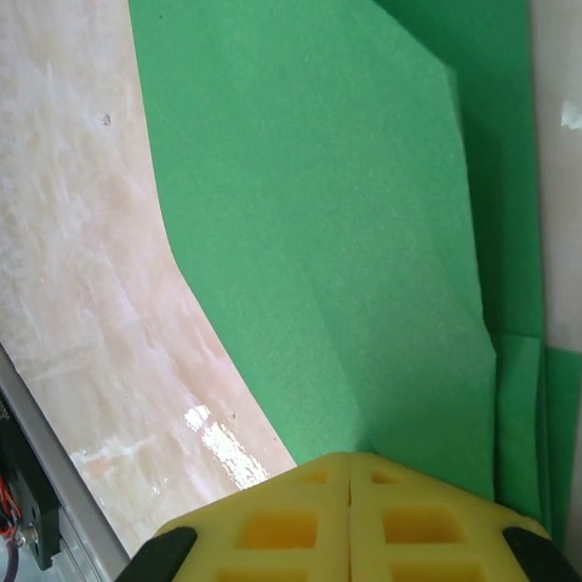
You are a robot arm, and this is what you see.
- claw tip to the layered green sheet at pixel (343, 175) distance (mm): 57
- the green paper at pixel (564, 364) left-right offset (mm; count right as positive): 27
- vertical aim offset for the green paper at pixel (564, 364), gripper frame (mm; positive means down): -37
